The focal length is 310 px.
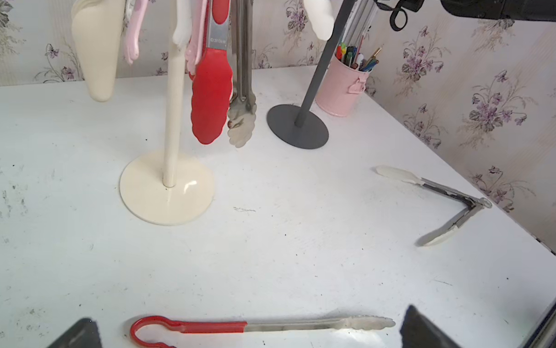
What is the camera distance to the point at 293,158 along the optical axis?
59.4 cm

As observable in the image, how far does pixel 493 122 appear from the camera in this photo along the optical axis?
75.7cm

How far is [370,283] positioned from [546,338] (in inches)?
10.90

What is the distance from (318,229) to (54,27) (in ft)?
1.818

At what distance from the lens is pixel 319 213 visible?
1.711 ft

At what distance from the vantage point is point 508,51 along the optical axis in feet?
2.309

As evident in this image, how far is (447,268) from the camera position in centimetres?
53.3

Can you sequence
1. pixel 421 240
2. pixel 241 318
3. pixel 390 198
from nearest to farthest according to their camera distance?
pixel 241 318
pixel 421 240
pixel 390 198

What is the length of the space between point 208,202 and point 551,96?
71.8cm

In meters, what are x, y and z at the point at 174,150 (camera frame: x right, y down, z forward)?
(-0.141, -0.030, 0.402)

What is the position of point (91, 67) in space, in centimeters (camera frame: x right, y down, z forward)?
(-17.6, -9.3, 27.0)

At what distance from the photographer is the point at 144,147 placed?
49.4 cm

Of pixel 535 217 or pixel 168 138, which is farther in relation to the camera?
pixel 535 217

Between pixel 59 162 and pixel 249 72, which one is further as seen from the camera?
pixel 59 162

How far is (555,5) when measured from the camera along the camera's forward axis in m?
0.306

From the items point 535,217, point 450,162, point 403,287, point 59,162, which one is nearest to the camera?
point 59,162

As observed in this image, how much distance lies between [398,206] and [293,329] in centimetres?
32.1

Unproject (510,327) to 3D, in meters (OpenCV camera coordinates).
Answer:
(0.339, 0.210, 0.496)

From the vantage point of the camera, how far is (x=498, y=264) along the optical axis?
57.9 cm

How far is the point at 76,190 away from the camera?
0.405 m

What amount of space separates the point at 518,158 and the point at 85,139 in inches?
34.79

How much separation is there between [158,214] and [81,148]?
0.168m

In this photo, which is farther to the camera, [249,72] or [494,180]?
[494,180]
